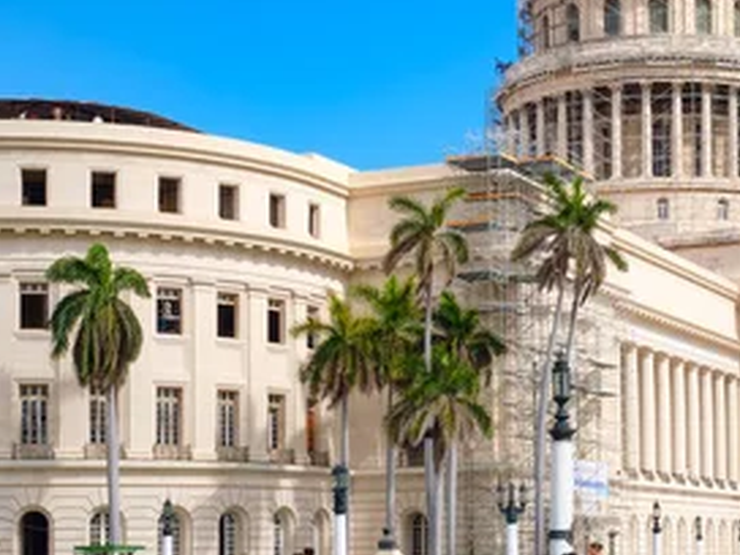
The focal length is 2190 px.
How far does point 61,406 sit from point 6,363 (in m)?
2.53

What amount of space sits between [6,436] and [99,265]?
837 centimetres

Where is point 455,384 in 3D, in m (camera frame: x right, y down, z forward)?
(3.03, 3.80, 77.35)

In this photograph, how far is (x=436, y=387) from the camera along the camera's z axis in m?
77.0

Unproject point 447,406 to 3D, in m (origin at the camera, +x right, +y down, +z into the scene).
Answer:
(2.71, 4.51, 76.51)

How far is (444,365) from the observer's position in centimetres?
7798

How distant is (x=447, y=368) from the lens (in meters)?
77.9

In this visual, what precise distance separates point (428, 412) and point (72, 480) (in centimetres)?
1358

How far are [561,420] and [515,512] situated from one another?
18499 millimetres

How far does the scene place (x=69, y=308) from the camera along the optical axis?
251 feet

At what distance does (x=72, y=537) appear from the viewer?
79.8 m

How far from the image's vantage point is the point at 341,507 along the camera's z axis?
60869 millimetres

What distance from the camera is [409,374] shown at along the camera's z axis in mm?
79107

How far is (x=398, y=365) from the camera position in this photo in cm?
7949

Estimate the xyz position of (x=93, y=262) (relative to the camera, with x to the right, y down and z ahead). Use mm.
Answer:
(-9562, -523, 76385)

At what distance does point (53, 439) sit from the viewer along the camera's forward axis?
80.4m
